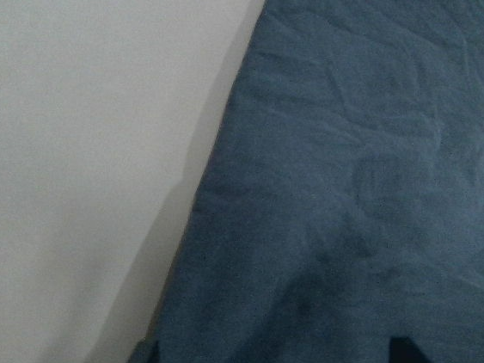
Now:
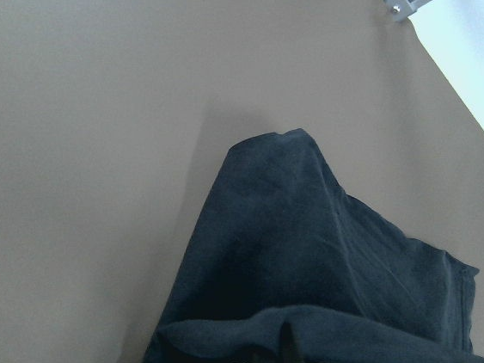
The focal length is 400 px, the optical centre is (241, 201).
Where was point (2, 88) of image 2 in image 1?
out of view
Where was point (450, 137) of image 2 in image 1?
out of view
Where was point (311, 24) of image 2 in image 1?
out of view
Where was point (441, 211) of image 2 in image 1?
out of view
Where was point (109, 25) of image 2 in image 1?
out of view
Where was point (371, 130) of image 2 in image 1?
out of view
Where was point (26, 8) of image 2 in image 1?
out of view
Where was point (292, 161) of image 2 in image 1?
out of view
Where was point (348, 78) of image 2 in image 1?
out of view
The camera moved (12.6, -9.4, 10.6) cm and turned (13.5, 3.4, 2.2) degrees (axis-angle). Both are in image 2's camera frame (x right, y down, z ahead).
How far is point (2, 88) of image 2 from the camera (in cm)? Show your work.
Same point in image 1: out of view, so can't triangulate
Depth ≈ 18.4 cm
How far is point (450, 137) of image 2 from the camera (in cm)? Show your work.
Same point in image 1: out of view, so can't triangulate
Depth ≈ 51.4 cm
